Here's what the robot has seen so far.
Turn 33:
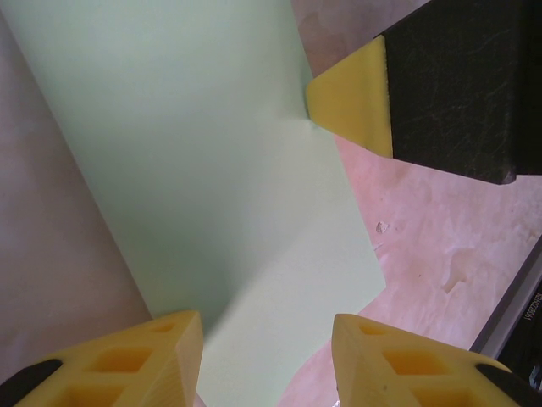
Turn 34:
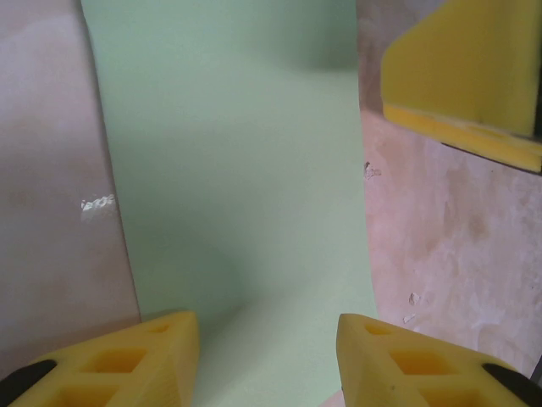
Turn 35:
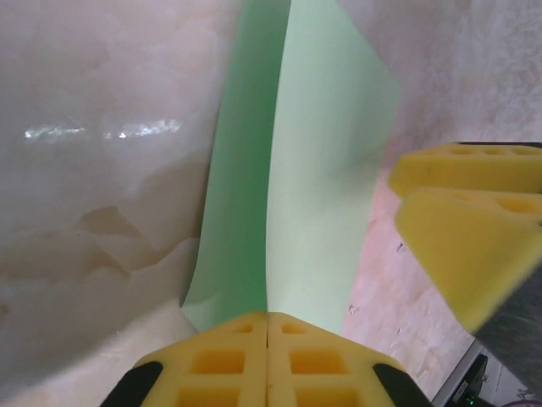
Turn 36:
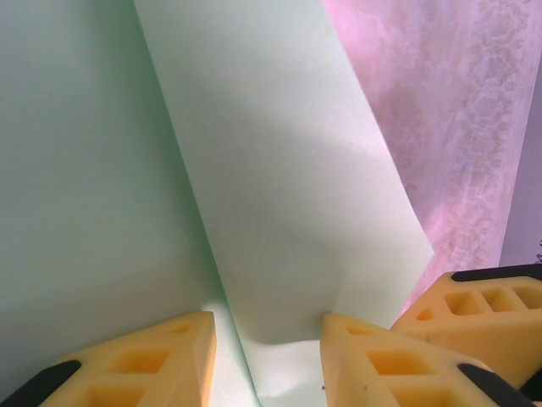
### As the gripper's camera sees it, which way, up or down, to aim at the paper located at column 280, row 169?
Up.

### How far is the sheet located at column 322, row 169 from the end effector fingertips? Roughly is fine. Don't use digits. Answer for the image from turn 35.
Seventy millimetres.

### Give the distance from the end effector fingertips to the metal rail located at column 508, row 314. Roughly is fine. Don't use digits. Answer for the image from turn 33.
Three hundred two millimetres.

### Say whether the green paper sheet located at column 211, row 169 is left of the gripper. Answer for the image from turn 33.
Yes.

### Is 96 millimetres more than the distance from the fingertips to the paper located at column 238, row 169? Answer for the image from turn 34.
Yes.

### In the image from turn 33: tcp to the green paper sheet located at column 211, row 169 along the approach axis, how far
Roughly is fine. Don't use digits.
Thirty-three millimetres.

